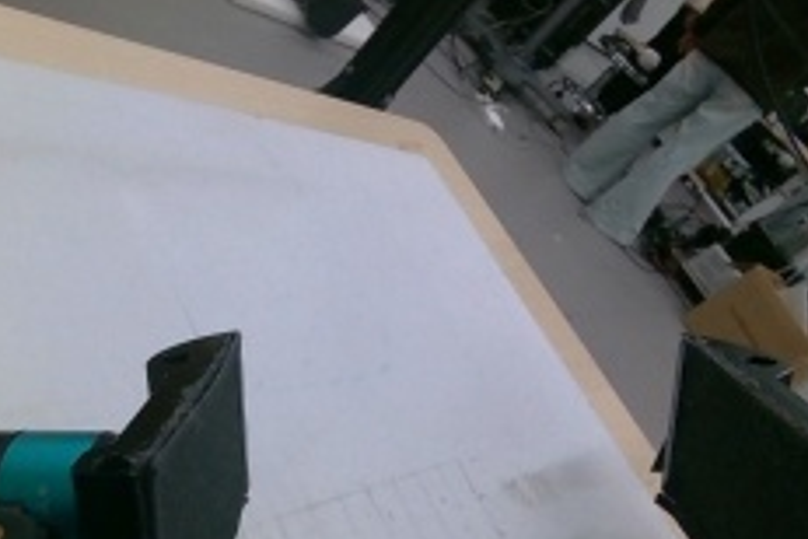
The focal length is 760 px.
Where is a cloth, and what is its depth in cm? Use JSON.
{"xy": [680, 110], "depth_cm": 296.5}
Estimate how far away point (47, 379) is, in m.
0.284
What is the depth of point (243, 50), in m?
1.975
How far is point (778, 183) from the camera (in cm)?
391.7
